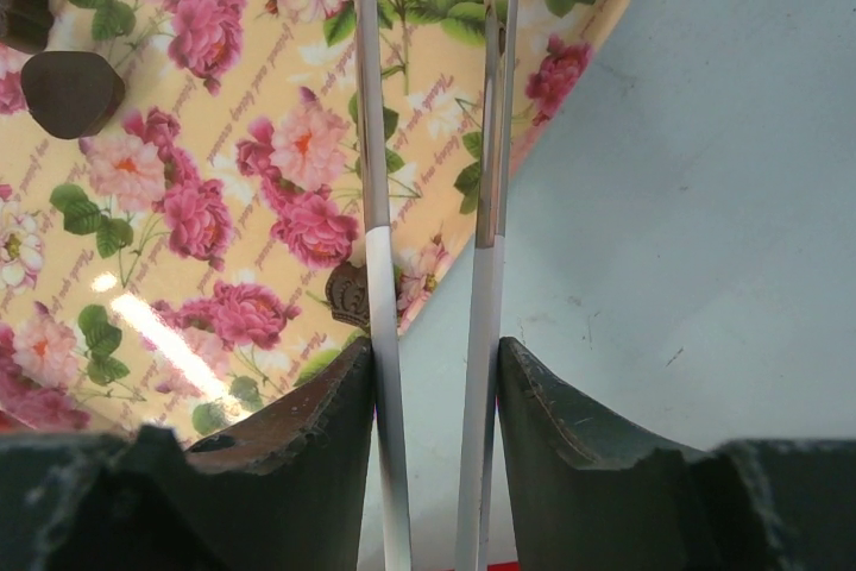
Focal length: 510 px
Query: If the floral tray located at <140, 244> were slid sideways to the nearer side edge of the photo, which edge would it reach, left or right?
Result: Left
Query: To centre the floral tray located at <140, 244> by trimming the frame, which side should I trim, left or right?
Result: Right
